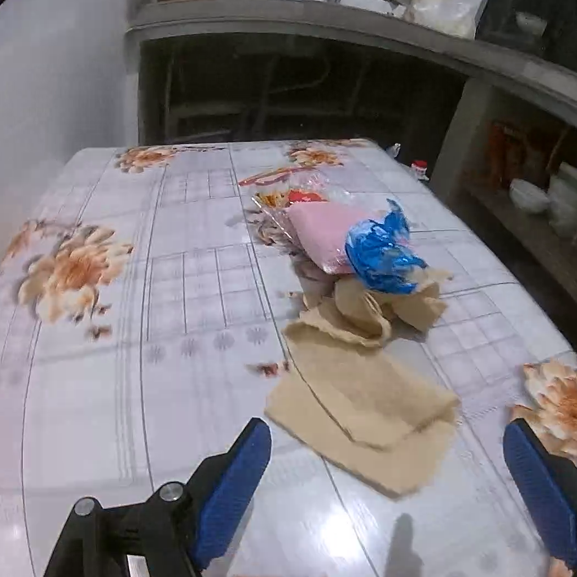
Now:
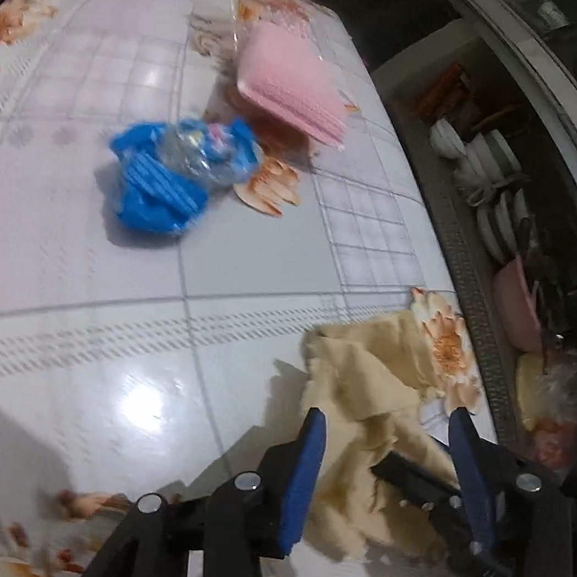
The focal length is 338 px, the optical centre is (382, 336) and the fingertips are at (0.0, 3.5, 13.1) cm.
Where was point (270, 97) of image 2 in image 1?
[342, 264]
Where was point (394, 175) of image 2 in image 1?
[476, 270]
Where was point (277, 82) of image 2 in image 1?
[340, 249]
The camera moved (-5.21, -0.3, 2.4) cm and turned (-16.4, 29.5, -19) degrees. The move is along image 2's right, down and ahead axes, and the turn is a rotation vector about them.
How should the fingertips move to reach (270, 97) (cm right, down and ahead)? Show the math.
In image 1: (342, 264)
Lens distortion: too large to triangulate
Estimated depth ≈ 14.4 cm
Right of the camera ≈ -6.1 cm
Down from the camera ≈ -13.1 cm
Offset = (right, down, depth) - fingertips = (-6.1, -13.1, 14.4) - (0.0, 3.5, 13.1) = (-6.1, -16.6, 1.3) cm
Between the fingers? no
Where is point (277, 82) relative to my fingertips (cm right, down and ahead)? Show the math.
In image 1: (340, 249)
Lens distortion: too large to triangulate
Estimated depth ≈ 14.1 cm
Right of the camera ≈ -5.8 cm
Down from the camera ≈ -14.0 cm
Offset = (right, down, depth) - fingertips = (-5.8, -14.0, 14.1) - (0.0, 3.5, 13.1) = (-5.8, -17.5, 1.0) cm
Between the fingers? no
